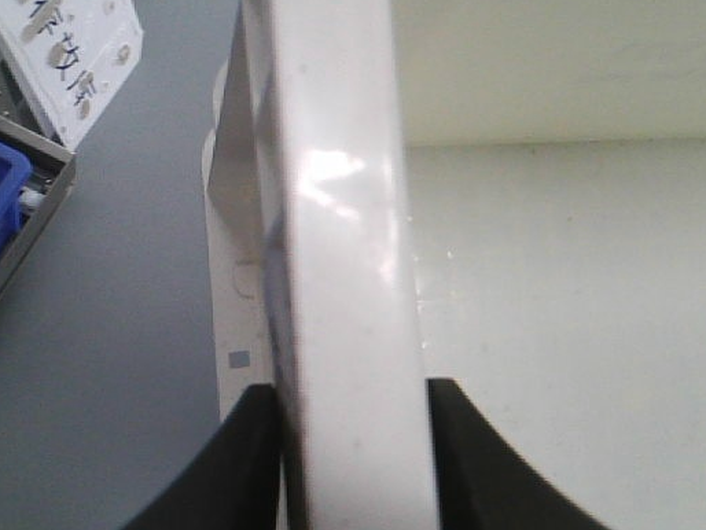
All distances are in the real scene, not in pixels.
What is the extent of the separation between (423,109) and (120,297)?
89.7 cm

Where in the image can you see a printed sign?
[52,30]

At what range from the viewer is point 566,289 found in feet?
1.063

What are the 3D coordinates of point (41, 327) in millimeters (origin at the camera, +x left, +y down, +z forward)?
(470, 95, 1035)

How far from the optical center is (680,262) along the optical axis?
0.340 meters

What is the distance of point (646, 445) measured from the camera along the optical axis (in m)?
0.320

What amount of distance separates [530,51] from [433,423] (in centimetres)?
18.4

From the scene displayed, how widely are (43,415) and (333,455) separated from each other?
1.050m

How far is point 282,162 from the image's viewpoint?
88 mm

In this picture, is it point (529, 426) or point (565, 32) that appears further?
point (529, 426)

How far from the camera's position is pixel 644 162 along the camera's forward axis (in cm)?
34.7

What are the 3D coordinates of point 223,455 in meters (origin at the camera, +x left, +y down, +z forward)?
(0.017, 0.025, 0.091)

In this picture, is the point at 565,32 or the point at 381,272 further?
the point at 565,32

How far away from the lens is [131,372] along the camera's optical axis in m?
1.037

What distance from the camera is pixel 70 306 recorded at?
1.056 m

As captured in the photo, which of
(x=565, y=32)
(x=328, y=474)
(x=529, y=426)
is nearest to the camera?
(x=328, y=474)

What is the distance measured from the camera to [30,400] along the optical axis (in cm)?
101.5

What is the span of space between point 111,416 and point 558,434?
83.8cm
